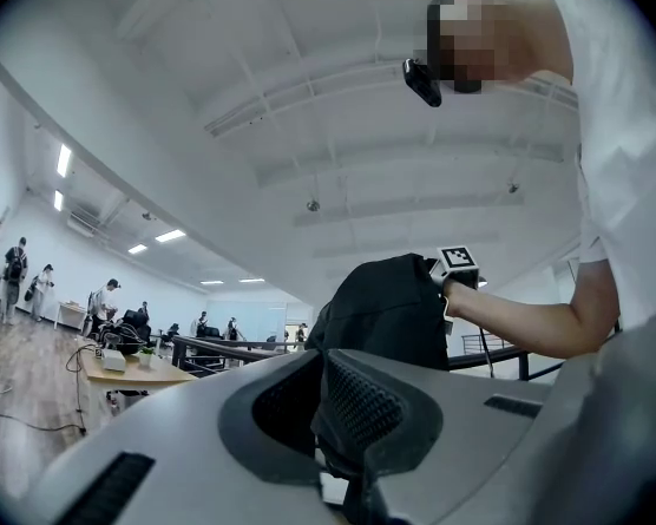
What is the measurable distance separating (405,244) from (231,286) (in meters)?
5.601

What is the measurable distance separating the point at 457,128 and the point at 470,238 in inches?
138.34

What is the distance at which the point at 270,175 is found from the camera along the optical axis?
273.4 centimetres

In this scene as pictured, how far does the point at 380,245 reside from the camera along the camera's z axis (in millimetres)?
4876

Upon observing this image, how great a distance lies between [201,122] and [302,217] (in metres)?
2.658

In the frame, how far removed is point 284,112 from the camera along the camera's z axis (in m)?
1.798

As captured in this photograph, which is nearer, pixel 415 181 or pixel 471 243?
pixel 415 181

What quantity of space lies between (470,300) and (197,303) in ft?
23.498

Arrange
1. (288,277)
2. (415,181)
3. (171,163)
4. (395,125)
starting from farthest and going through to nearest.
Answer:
(288,277)
(415,181)
(395,125)
(171,163)

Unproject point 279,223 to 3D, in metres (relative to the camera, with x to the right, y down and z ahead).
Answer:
(-0.999, -0.803, 3.519)

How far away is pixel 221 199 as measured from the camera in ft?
6.803

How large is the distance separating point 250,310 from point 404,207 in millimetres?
5259

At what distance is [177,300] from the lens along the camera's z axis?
16.670 feet

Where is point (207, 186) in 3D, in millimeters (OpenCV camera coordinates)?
(-1480, -942, 1833)

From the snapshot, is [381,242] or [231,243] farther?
[381,242]

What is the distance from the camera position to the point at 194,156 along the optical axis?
1588 mm

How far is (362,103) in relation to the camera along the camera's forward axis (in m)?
1.702

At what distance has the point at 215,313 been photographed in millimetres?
5322

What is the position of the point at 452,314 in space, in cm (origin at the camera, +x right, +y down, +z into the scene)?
(21.8, 9.0, 27.2)

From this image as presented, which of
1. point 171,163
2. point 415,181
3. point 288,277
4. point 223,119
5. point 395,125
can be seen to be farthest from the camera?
point 288,277

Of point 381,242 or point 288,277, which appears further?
point 381,242

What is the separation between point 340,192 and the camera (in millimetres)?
3218

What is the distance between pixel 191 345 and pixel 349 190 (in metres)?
3.308
